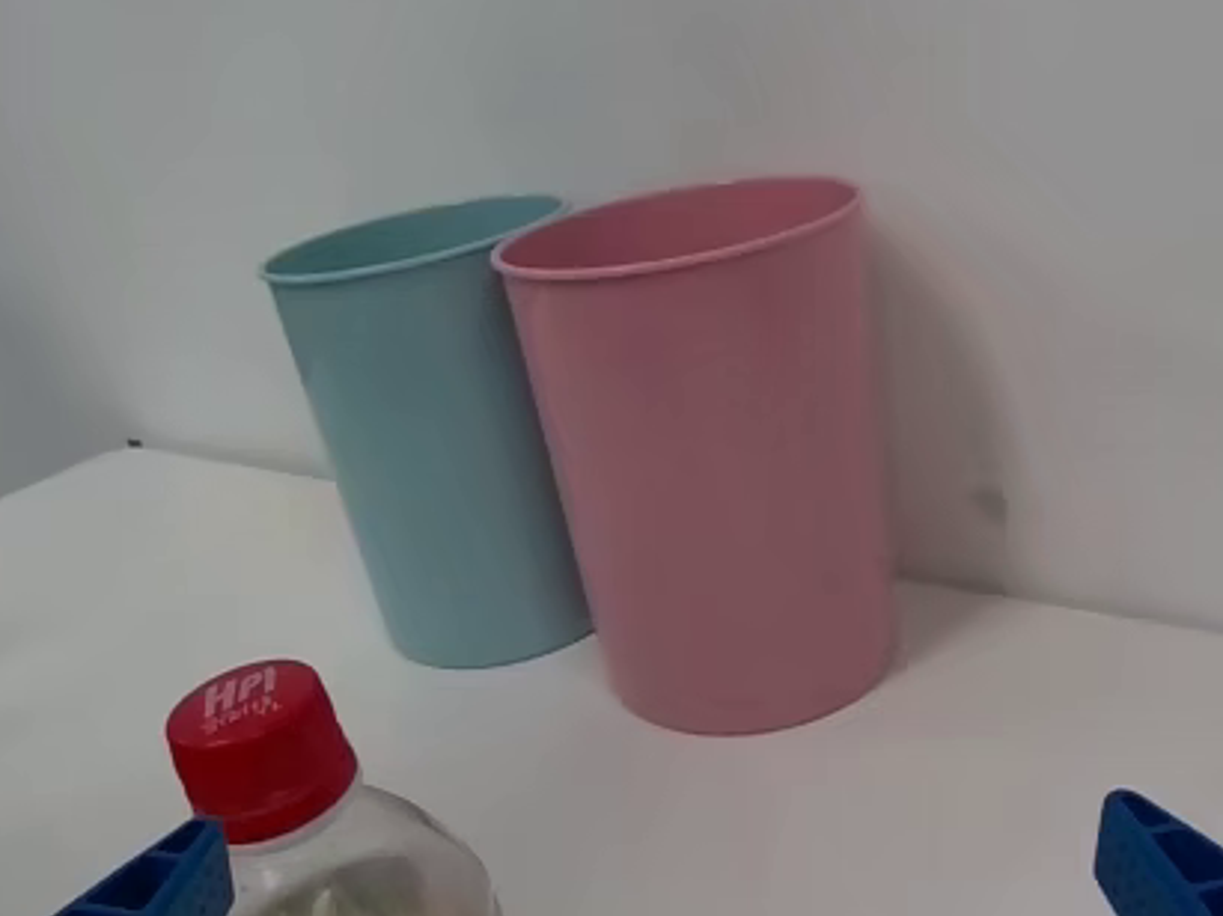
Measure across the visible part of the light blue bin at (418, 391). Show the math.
True span ≈ 26.2 cm
Edges: (408, 214), (482, 663)
Span in pixels = √((482 - 408)² + (663 - 214)²) = 455 px
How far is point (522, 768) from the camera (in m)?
0.540
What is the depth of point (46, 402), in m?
1.195
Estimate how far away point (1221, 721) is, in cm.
48.1
